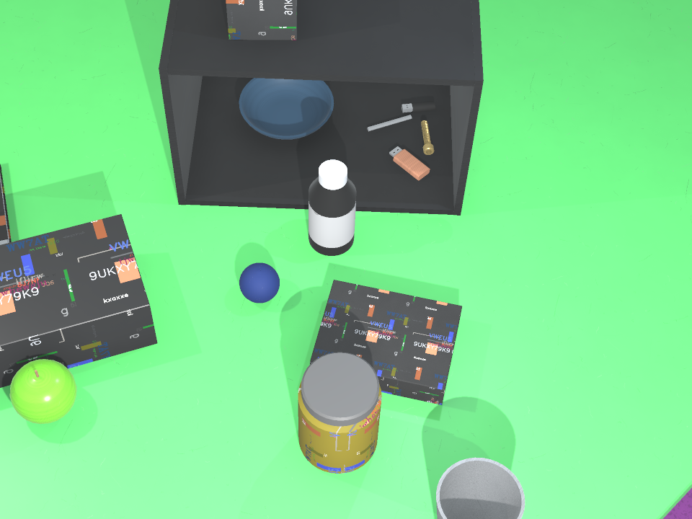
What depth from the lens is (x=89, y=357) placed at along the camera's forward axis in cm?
119.1

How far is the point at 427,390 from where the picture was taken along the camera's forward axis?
3.816ft

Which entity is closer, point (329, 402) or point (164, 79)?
point (329, 402)

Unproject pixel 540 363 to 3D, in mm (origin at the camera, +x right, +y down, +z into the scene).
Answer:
(202, 108, 1213)

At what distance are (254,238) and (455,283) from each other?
227 millimetres

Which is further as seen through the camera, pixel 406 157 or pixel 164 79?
pixel 406 157

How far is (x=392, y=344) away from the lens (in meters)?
1.18

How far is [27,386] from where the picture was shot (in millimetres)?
1118

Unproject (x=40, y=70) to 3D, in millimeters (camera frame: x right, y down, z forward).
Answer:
(-375, -233, 1440)

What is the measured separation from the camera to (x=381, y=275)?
1272 mm

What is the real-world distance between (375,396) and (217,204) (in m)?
0.36

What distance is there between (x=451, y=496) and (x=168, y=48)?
0.51m

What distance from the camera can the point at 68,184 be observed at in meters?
1.34

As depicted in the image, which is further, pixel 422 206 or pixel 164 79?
pixel 422 206

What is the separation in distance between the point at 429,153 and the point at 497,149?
8.4 centimetres

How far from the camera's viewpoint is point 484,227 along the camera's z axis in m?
1.31

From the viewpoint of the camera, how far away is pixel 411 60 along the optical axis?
3.819 ft
